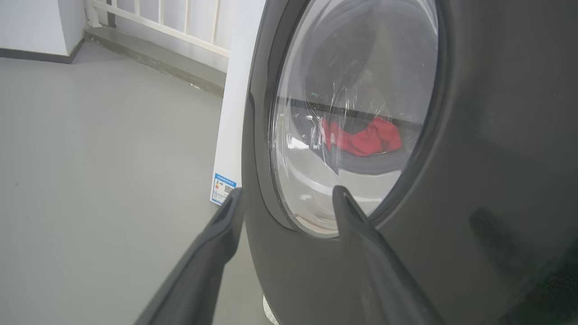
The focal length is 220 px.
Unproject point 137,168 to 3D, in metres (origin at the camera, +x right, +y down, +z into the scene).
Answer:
(-0.479, 0.030, 0.693)

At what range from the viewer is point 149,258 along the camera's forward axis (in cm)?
48.9

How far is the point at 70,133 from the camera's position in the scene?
73.2 cm

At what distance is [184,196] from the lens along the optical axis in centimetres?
66.3

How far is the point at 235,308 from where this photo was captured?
0.466 metres

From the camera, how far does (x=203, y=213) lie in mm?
632

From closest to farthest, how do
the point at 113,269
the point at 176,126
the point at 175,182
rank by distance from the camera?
the point at 113,269, the point at 175,182, the point at 176,126

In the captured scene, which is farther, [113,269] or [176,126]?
[176,126]

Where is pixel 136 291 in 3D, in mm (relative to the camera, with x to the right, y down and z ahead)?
(-304, 267, 431)

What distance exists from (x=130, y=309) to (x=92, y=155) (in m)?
0.516

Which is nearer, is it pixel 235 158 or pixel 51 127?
pixel 235 158

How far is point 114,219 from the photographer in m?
0.537

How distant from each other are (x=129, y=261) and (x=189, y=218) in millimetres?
168

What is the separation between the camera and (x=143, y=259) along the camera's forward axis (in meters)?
0.484

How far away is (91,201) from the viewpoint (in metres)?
0.556

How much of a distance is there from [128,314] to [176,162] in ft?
1.542

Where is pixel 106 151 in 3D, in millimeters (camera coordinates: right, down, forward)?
(-596, -23, 710)

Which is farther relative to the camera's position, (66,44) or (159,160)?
(66,44)

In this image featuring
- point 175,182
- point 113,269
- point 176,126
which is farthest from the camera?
point 176,126

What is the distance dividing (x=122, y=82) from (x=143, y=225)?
965mm

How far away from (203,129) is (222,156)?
48.2 cm

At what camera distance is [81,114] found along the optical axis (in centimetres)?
82.8

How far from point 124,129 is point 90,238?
483 millimetres
